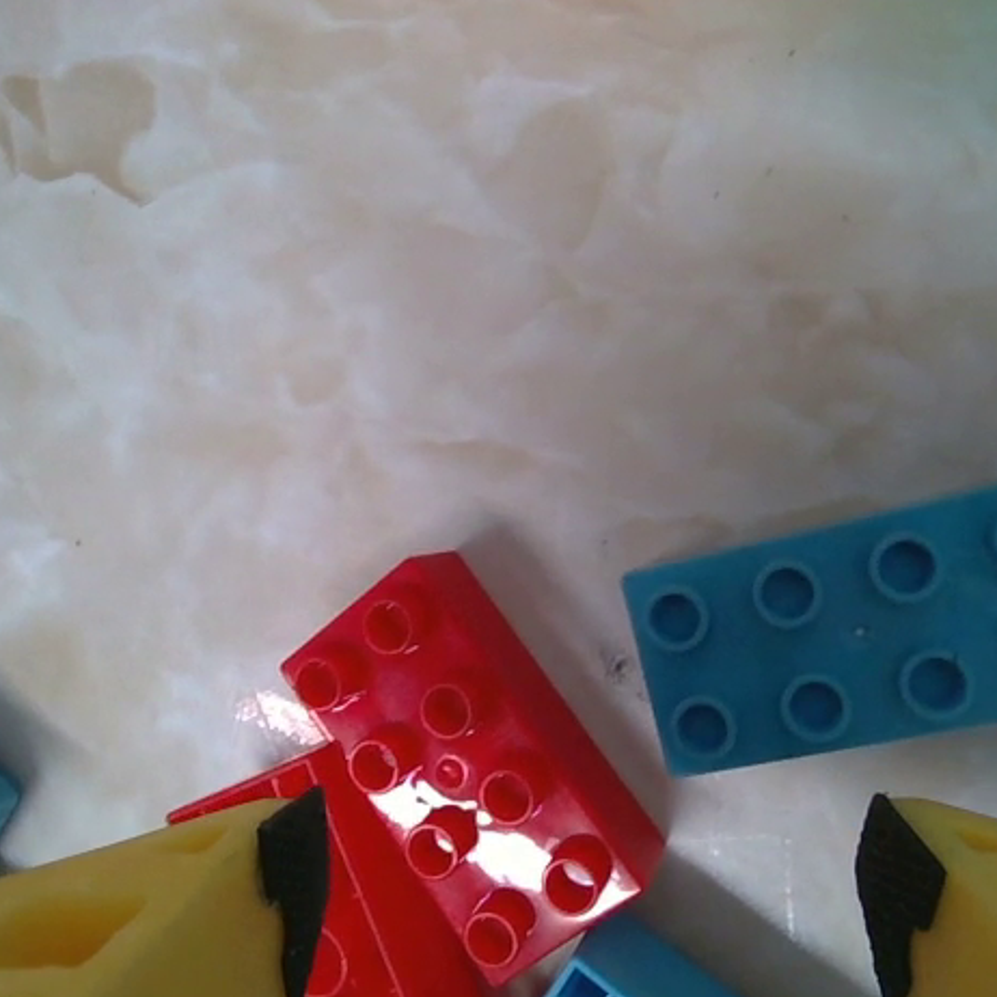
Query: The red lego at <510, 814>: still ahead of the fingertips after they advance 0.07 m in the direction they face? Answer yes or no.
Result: no
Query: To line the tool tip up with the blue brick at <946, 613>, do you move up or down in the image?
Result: up
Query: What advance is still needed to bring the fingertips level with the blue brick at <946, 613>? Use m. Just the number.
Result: 0.028
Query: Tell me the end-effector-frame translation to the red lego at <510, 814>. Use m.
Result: left 0.012, down 0.027 and forward 0.031
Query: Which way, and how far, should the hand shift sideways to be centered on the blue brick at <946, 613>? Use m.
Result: right 0.048
